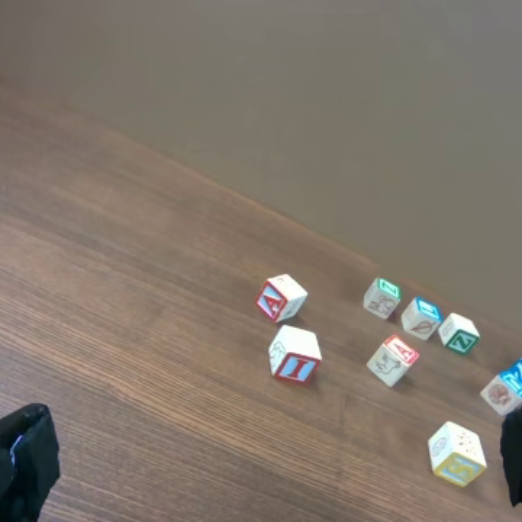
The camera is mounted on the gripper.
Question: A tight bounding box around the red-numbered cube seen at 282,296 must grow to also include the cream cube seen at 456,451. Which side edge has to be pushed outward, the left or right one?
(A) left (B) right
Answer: (B)

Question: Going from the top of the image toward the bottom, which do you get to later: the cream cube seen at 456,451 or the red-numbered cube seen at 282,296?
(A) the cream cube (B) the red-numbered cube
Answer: (A)

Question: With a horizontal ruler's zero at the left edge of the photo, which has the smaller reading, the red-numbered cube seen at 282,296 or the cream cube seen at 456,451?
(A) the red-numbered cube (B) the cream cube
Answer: (A)

